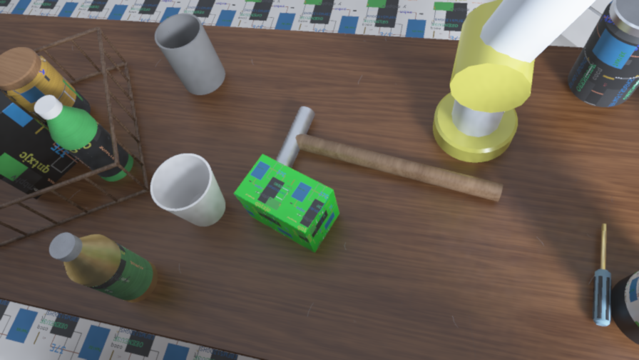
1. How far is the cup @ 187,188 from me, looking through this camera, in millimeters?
651mm
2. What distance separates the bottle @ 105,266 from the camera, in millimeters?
514mm
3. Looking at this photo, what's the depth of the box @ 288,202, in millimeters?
557mm
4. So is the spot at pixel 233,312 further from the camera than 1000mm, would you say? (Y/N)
N
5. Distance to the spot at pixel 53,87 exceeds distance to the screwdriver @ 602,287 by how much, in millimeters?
167mm
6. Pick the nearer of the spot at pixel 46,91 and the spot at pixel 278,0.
the spot at pixel 46,91
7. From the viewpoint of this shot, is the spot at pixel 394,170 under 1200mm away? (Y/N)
Y
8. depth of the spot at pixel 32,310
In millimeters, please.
1535mm
